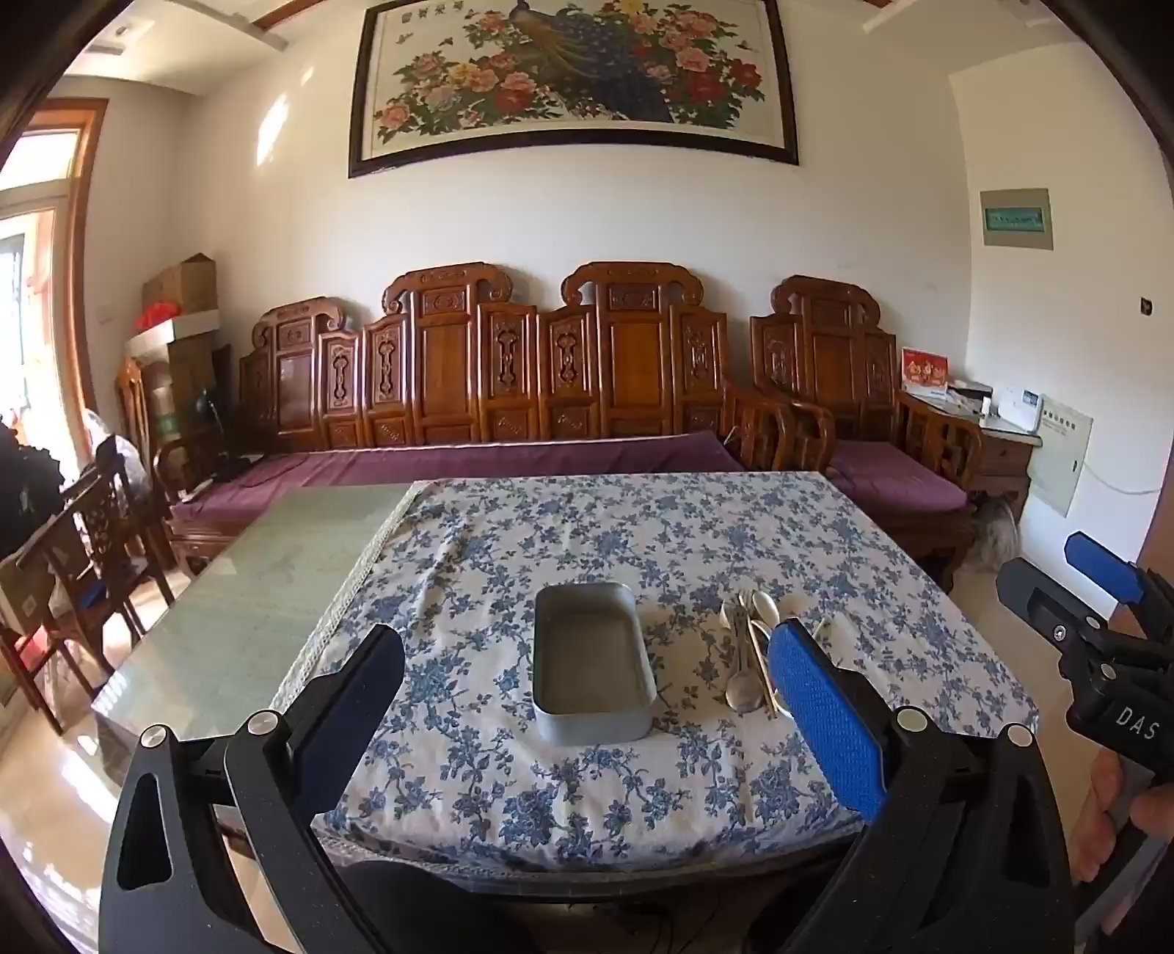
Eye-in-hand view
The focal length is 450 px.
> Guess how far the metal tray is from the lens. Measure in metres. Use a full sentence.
Along the camera's viewing axis, the metal tray is 0.501 m out.
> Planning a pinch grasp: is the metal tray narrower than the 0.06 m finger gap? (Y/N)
N
